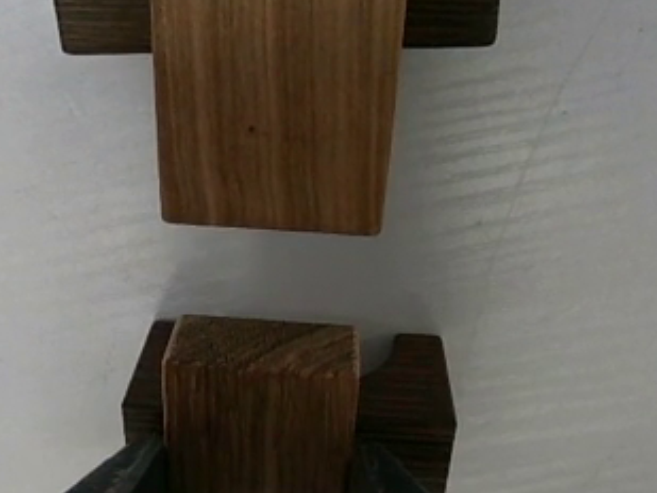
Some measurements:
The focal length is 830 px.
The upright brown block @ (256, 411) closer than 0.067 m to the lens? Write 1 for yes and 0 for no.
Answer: 0
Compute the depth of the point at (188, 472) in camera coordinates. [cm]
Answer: 13.2 cm.
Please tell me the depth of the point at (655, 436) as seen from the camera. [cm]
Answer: 18.1 cm.
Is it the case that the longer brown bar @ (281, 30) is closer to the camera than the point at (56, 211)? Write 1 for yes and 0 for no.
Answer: 1
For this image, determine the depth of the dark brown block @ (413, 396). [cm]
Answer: 15.1 cm.
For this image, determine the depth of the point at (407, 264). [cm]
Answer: 16.4 cm.
